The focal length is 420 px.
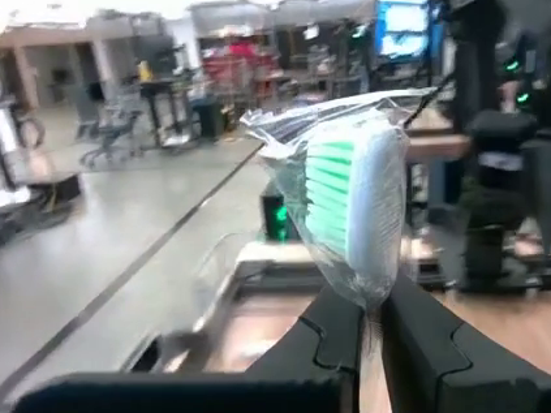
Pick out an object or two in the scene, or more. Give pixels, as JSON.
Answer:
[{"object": "green-bristled toothbrush", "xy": [352, 197]}]

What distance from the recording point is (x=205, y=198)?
4.106 meters

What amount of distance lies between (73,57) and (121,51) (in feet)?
1.838

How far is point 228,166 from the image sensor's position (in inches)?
200.37

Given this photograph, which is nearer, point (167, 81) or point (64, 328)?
point (64, 328)

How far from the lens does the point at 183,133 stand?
5.974 m

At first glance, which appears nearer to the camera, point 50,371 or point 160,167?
point 50,371

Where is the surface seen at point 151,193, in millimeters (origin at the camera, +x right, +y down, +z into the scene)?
(-1229, -128, 4465)

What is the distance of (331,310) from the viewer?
0.078 m

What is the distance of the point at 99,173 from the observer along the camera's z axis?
5.269m

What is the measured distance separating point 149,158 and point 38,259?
265.6cm

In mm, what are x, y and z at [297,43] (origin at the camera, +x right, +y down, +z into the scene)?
(299, -2081, 5467)

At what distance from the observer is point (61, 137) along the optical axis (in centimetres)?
559.8

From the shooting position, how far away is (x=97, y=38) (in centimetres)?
555.5

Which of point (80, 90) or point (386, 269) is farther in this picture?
point (80, 90)

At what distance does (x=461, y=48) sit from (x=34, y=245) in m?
3.676

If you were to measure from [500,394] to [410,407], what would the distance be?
33 millimetres

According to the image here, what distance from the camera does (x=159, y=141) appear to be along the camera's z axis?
5968 millimetres
